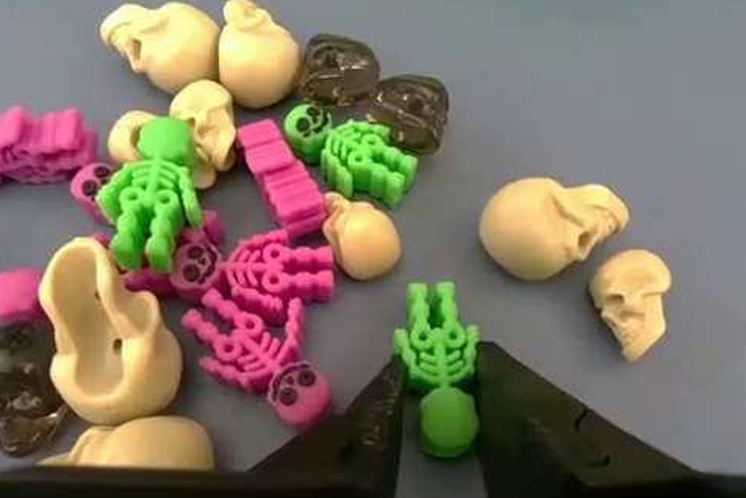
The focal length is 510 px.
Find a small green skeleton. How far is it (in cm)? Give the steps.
Pixel: (147, 199)
Edge pixels: (97, 202), (195, 191)
Apparent size = sqrt((195 - 97)^2 + (202 - 191)^2) = 99 px
Actual size: about 1.9 cm
Depth = focal length * actual size / apparent size = 510 * 1.9 / 99 = 9.8 cm
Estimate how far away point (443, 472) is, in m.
0.100
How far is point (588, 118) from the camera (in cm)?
14.2
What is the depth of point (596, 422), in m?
0.071
